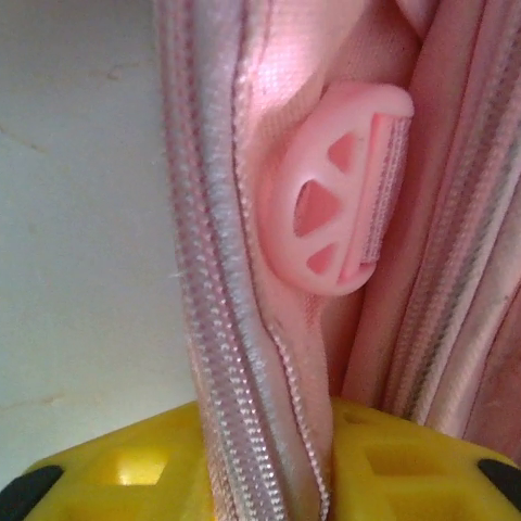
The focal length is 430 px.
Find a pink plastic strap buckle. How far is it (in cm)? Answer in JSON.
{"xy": [338, 189], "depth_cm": 6.6}
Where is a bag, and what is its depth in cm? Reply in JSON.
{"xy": [239, 271], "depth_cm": 5.6}
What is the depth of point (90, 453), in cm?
6.8
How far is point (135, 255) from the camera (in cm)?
9.0
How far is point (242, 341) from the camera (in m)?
0.057
